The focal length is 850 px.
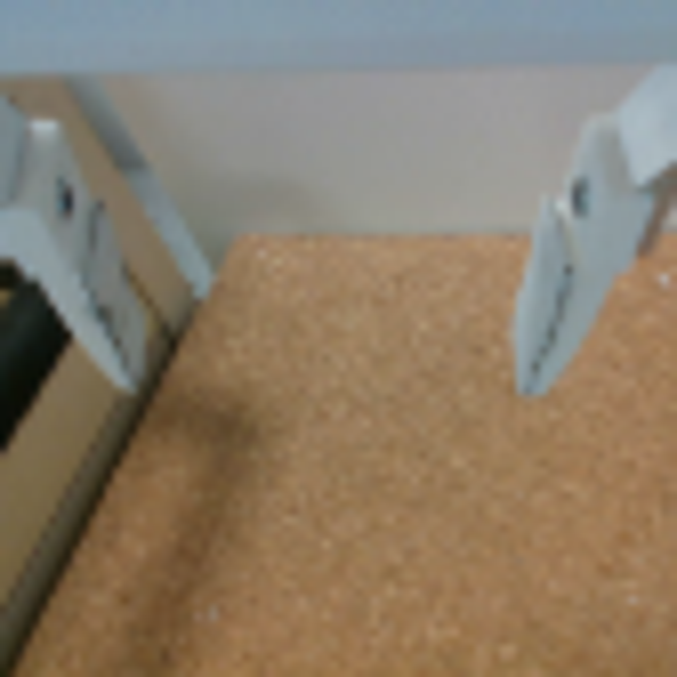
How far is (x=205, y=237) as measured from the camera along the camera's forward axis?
621 mm

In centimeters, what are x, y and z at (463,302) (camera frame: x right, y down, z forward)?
(6.9, -2.2, 50.4)

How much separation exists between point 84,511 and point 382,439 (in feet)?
0.597

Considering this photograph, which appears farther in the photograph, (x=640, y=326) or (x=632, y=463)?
(x=640, y=326)

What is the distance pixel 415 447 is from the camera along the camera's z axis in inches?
17.65

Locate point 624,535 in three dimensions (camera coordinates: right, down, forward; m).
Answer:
(0.126, 0.089, 0.386)

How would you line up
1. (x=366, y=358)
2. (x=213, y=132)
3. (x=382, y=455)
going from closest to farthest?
(x=382, y=455)
(x=366, y=358)
(x=213, y=132)

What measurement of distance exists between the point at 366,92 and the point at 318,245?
118 mm

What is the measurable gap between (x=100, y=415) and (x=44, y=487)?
5.8 centimetres

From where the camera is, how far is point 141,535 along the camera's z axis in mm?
462

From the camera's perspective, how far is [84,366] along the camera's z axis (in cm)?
49.5

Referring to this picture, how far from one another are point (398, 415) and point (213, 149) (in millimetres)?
224

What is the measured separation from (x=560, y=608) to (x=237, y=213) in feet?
1.136

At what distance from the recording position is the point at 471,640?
376 millimetres

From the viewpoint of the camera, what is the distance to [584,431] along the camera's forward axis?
0.426 m

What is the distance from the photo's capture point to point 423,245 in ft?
1.785

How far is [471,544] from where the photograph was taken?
40.5 centimetres

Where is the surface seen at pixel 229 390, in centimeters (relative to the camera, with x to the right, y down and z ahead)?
(-7.1, 3.1, 51.2)

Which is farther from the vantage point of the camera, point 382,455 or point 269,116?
point 269,116

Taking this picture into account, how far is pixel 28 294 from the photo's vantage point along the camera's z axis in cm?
36.0

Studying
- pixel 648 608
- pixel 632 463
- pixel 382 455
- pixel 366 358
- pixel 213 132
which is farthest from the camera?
pixel 213 132

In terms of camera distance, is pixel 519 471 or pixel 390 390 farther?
pixel 390 390

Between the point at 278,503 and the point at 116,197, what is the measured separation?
0.213 meters
